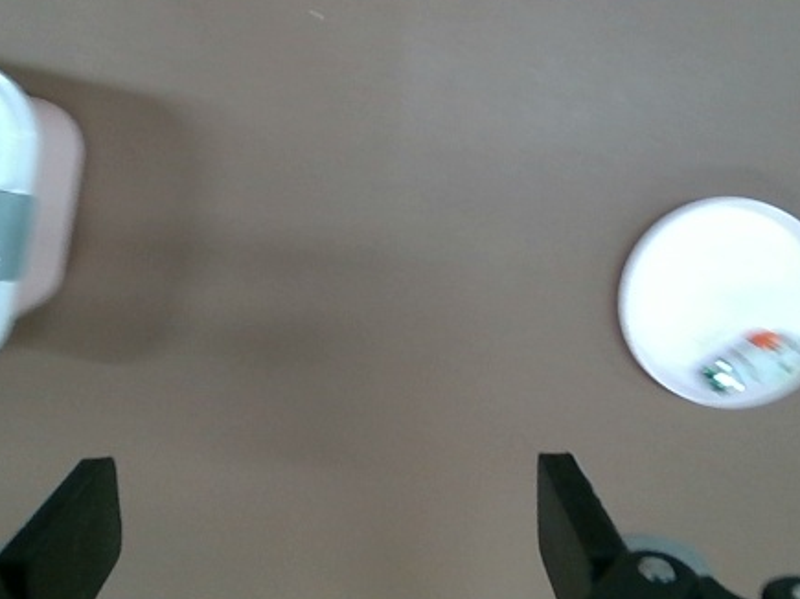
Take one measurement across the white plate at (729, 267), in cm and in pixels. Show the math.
Actual size ≈ 18.2 cm
Edge pixels: (731, 199), (731, 406)
Apparent size = 406 - 199 = 207 px
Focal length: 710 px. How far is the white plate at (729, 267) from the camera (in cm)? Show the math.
Depth = focal length · actual size / apparent size = 710 · 18.2 / 207 = 62.4 cm
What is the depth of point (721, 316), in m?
0.63
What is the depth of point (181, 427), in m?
0.68
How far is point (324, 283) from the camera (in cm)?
66.0
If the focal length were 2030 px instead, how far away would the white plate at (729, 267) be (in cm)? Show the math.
Depth = focal length · actual size / apparent size = 2030 · 18.2 / 207 = 178.5 cm
